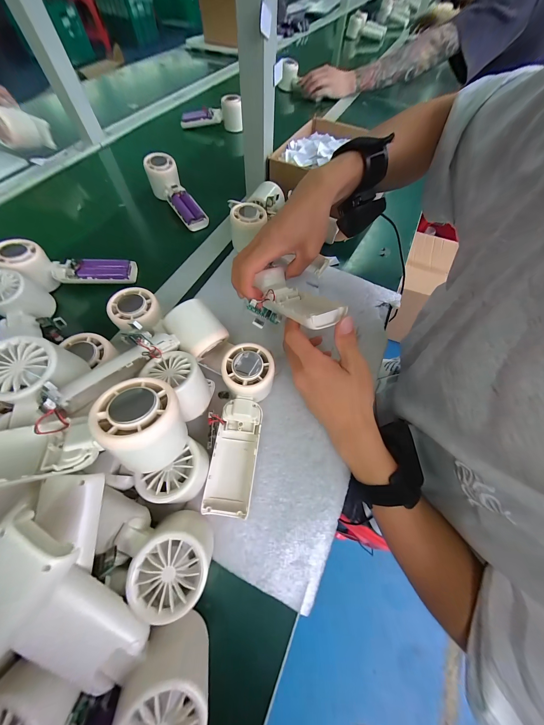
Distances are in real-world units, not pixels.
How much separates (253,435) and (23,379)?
19.6cm

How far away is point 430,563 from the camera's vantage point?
0.238 meters

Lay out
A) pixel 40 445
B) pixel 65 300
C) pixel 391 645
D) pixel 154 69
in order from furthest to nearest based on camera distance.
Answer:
pixel 154 69 → pixel 391 645 → pixel 65 300 → pixel 40 445

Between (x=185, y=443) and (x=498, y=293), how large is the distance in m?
0.305

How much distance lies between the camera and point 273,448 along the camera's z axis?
0.256 metres

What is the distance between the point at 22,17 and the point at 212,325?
657 mm

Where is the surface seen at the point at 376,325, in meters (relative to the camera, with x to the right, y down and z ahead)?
(0.152, -0.054, 0.336)

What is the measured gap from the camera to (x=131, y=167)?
2.013 feet

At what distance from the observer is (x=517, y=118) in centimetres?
20.3

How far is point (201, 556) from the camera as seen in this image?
0.173 meters

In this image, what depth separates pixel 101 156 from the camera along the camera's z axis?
55.2 cm

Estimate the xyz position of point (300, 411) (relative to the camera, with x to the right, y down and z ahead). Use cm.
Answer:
(3.4, 5.8, 27.7)

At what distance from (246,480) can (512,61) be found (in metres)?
1.440

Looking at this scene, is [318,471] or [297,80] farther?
[297,80]

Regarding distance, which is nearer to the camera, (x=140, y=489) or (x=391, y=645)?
(x=140, y=489)

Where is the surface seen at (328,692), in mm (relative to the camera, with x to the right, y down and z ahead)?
(158, 925, 650)

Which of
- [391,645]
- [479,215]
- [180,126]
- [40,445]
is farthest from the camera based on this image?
[391,645]

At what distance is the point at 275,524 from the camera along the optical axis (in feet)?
0.741

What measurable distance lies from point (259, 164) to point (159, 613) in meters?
0.812

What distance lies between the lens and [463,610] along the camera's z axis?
21.0 cm

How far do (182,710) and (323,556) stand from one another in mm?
133

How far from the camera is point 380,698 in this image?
2.189 feet

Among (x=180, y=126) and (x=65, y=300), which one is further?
(x=180, y=126)
